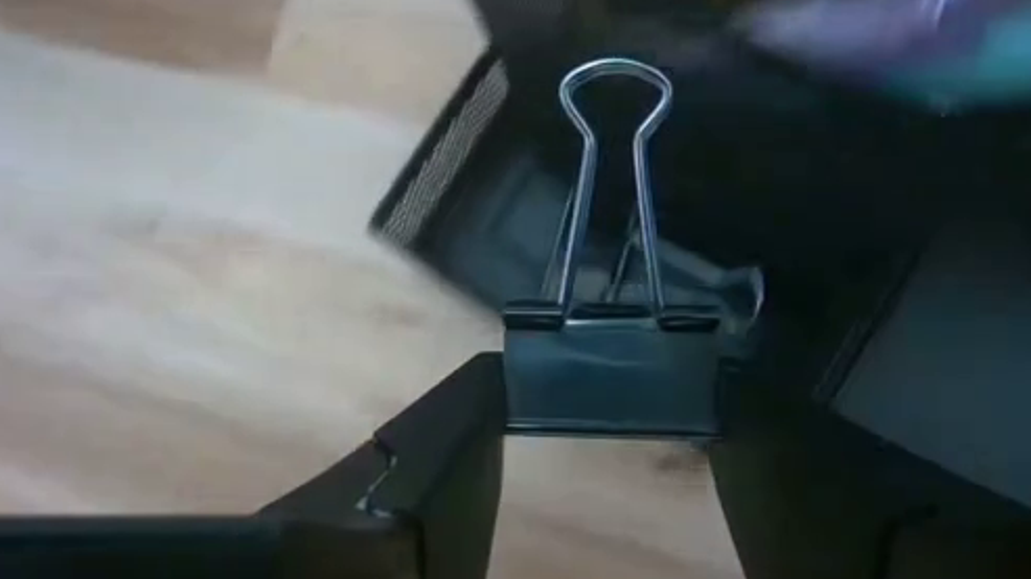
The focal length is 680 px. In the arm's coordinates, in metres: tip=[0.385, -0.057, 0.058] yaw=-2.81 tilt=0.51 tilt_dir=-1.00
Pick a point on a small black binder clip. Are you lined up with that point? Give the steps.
Small black binder clip: at (611, 364)
Spot straight below the gripper: (607, 377)
Offset right in the image ≈ 0.001 m
Offset up in the image ≈ 0.003 m
Image right, in the arm's axes = (cos(yaw), sin(yaw)) = (cos(-2.81), sin(-2.81)) = (-0.946, -0.326)
Image up, in the arm's axes = (-sin(yaw), cos(yaw)) = (0.326, -0.946)
Move = offset right × image right + offset up × image up = 0.001 × (-0.946, -0.326) + 0.003 × (0.326, -0.946) = (0.000, -0.003) m
Goal = tip + move = (0.385, -0.057) + (0.000, -0.003) = (0.385, -0.060) m
Length of the move = √(0.000² + (-0.003)²) = 0.003 m
Lined up (within 0.02 m)? 0.003 < 0.02, so yes
